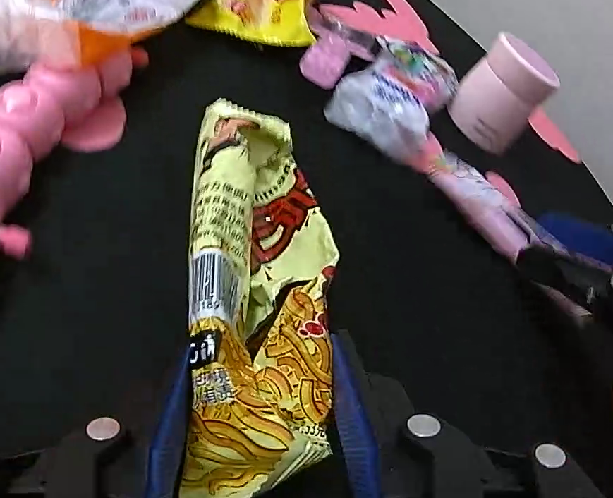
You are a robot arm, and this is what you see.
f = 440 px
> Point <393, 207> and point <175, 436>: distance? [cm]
About 15 cm
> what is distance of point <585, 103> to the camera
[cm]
About 58 cm
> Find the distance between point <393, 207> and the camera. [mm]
About 199 mm
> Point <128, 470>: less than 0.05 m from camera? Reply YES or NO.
NO
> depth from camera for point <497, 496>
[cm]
About 6 cm
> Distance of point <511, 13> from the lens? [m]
About 0.65 m
